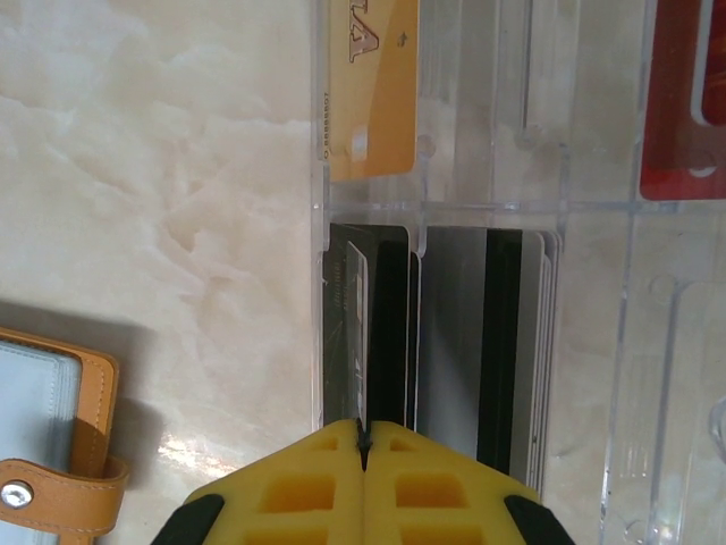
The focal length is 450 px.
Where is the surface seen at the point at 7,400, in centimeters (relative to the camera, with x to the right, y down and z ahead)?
(-12.2, 4.2, 15.1)

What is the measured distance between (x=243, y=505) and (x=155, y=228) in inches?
4.87

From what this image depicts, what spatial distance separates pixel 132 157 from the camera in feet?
0.509

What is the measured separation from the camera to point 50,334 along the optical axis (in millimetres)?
162

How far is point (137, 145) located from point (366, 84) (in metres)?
0.087

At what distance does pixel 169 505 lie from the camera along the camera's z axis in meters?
0.173

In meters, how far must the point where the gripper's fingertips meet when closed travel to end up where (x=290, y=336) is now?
0.080

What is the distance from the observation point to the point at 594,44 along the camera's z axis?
5.88 inches

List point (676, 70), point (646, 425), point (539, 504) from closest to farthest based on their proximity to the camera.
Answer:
point (539, 504), point (676, 70), point (646, 425)

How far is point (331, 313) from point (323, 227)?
0.034 metres

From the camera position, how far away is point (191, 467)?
0.172 m

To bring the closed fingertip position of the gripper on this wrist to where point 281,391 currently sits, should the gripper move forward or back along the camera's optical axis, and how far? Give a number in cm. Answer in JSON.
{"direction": "forward", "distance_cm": 7.7}

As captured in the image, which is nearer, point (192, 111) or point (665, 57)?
point (665, 57)

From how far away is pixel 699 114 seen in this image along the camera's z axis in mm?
86

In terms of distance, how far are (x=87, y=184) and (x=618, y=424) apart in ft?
0.727

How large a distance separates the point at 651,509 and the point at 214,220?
8.36 inches

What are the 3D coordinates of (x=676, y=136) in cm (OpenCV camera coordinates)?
(6.3, -2.8, 8.9)

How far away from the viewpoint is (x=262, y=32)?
15.2 centimetres

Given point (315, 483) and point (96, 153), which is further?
point (96, 153)

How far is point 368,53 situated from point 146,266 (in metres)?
0.106

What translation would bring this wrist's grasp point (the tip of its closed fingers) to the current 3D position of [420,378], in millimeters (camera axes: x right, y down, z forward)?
(13, -12, 12)

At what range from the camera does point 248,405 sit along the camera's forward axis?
0.558 feet

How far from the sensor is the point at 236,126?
156mm

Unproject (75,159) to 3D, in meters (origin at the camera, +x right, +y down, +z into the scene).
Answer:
(-0.100, -0.041, 0.154)

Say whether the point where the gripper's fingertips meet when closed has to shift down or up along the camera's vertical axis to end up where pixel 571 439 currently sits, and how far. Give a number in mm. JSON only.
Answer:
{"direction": "down", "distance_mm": 31}

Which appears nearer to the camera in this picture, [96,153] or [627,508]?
[96,153]

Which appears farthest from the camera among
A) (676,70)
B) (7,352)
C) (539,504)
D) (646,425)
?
(646,425)
